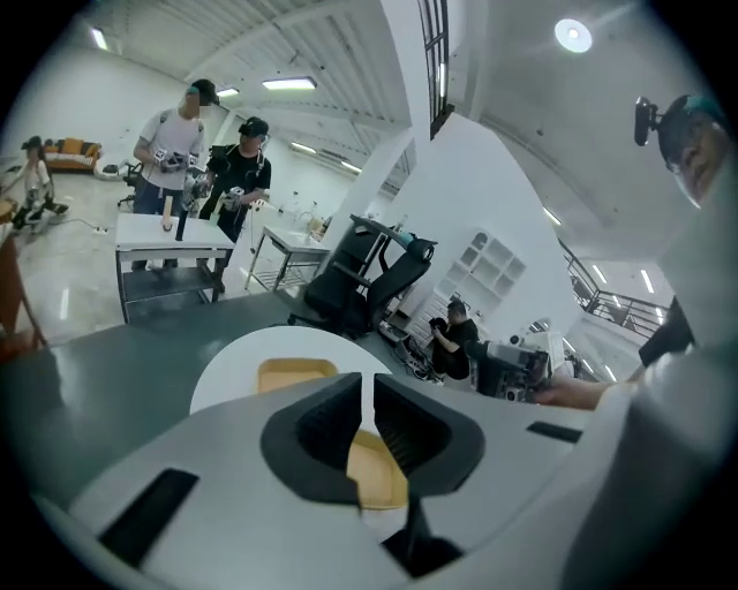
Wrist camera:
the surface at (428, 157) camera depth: 2359 millimetres.
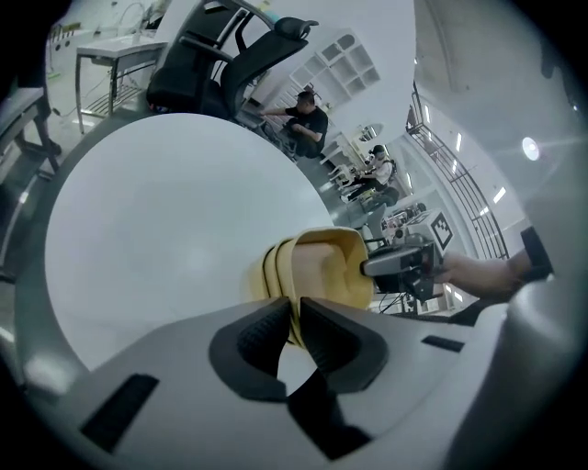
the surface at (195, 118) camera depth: 190 millimetres.
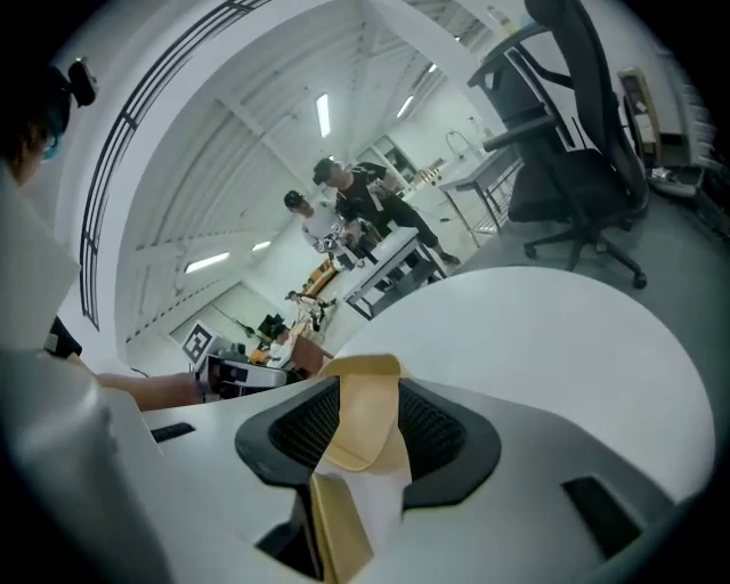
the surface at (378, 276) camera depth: 1169 millimetres.
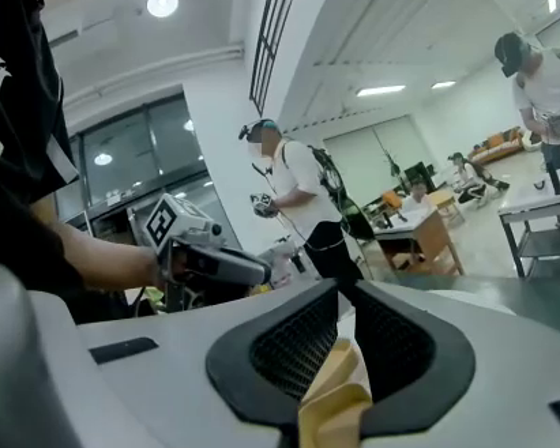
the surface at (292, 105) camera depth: 2500 millimetres.
